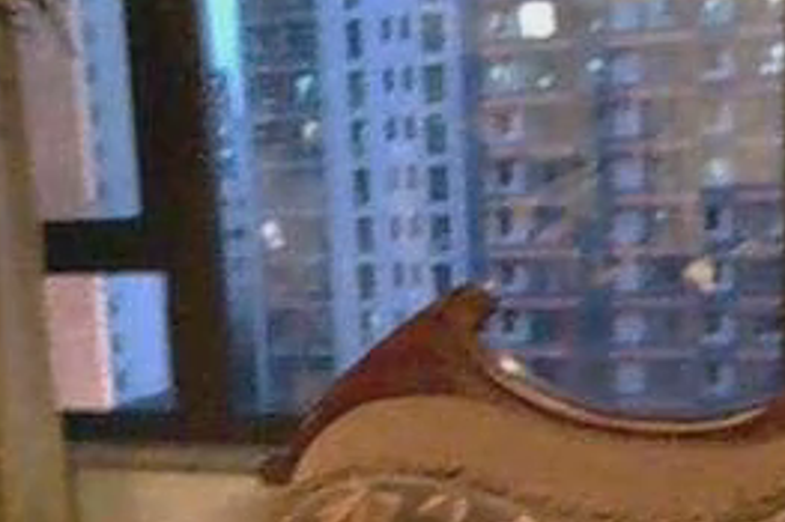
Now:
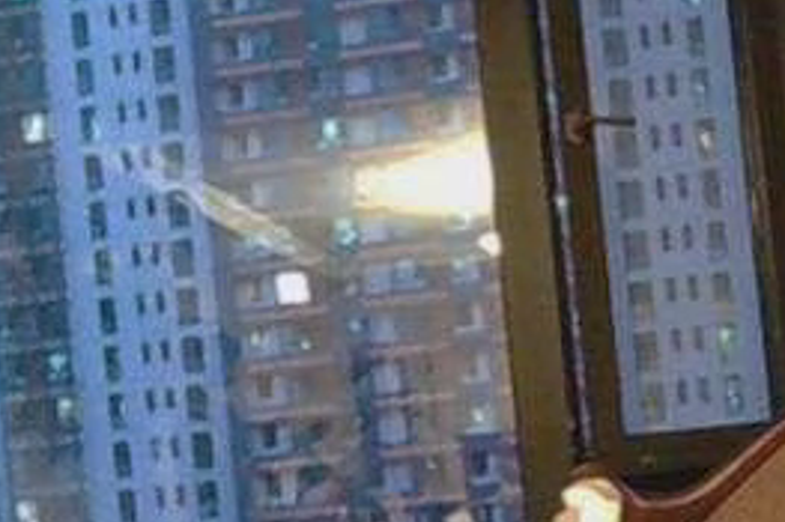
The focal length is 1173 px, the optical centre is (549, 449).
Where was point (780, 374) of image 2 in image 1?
out of view
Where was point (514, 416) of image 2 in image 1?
[782, 161]
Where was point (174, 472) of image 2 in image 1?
[410, 203]
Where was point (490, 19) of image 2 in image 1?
out of view
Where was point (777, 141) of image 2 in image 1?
out of view
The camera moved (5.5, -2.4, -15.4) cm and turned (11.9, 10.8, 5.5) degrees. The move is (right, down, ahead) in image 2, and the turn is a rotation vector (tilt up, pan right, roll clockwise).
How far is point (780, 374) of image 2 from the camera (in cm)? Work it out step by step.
Match in image 1: out of view, so can't triangulate
Estimated depth ≈ 236.6 cm
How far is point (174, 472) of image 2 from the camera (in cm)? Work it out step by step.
Match in image 1: (410, 203)
Lens distortion: small
With the camera's turn undone = (410, 203) rotated by (-11.9, -10.8, -5.5) degrees = (171, 471)
Parallax in x = 171 - 174 = -3 px, too small to triangulate
Estimated depth ≈ 252.8 cm
